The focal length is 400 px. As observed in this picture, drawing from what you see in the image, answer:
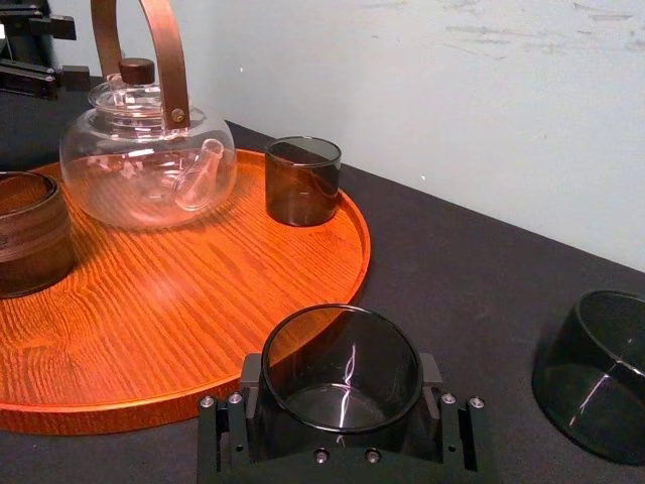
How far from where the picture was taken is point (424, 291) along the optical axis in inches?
11.83

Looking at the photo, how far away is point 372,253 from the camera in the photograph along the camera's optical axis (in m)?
0.34

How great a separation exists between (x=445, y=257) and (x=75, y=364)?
0.28 m

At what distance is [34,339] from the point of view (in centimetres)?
23.0

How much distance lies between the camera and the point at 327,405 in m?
0.19

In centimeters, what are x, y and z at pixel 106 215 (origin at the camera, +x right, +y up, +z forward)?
(-17.4, 2.6, 31.4)

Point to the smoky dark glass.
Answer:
(342,348)

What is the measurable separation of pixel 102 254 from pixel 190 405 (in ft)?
0.55

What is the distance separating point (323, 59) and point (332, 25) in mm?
39

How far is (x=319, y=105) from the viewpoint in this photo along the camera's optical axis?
507 millimetres

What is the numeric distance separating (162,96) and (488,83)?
0.955 ft

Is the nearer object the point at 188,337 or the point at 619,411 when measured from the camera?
the point at 619,411

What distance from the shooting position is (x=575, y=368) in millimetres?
198

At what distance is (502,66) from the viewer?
1.188ft

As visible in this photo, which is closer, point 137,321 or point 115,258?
point 137,321

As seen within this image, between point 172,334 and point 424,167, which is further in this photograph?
point 424,167

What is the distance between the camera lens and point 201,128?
1.052 ft

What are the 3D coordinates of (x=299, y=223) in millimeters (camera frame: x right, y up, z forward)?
(-22, 22, 358)
